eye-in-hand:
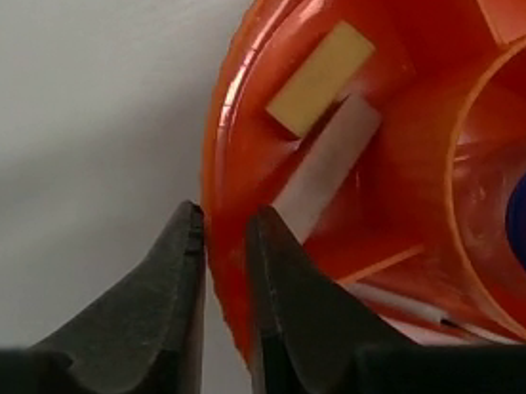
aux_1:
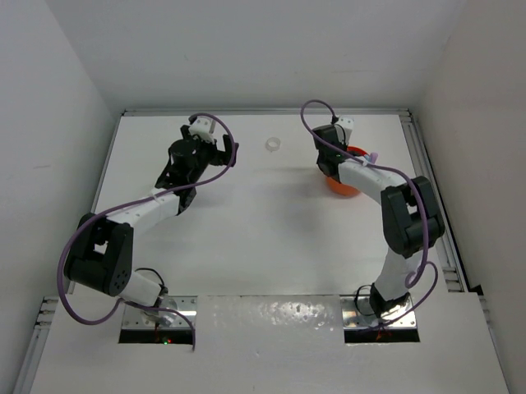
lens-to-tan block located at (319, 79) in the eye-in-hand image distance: 19.3 cm.
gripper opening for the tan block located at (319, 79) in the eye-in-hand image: 1.4 cm.
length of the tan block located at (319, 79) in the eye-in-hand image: 3.1 cm.
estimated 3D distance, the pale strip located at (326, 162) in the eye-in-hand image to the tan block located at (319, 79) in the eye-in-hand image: 2.2 cm.
